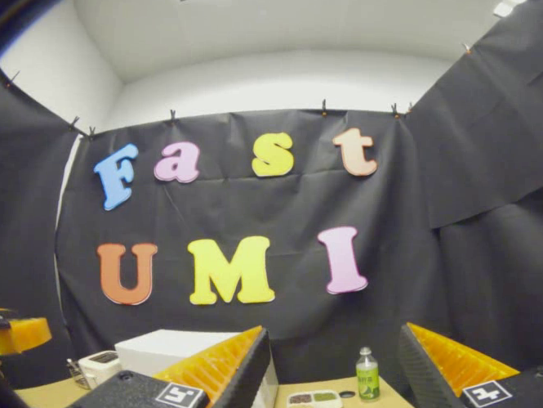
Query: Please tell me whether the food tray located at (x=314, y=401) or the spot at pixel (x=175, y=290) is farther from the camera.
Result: The spot at pixel (x=175, y=290) is more distant.
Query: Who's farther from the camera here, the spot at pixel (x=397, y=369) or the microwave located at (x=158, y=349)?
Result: That would be the spot at pixel (x=397, y=369).
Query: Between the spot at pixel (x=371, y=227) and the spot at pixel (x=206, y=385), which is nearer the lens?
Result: The closer one is the spot at pixel (x=206, y=385).
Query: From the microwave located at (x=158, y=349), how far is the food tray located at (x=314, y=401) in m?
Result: Estimated: 0.496m.
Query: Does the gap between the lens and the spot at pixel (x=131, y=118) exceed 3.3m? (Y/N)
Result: N.
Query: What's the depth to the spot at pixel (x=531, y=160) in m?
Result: That's 0.481m.
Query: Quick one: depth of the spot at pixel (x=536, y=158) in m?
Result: That's 0.460m.
